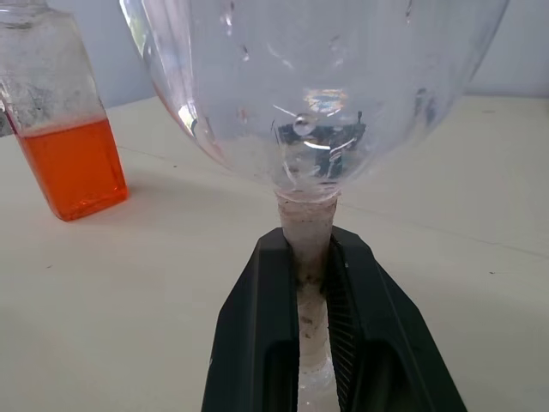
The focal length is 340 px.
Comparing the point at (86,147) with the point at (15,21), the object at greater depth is the point at (86,147).
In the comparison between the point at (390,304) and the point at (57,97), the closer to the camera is the point at (390,304).
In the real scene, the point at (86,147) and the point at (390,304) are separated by 9.4 in, point to point.
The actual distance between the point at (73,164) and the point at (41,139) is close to 1.0 in.
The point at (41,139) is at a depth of 8.6 in.
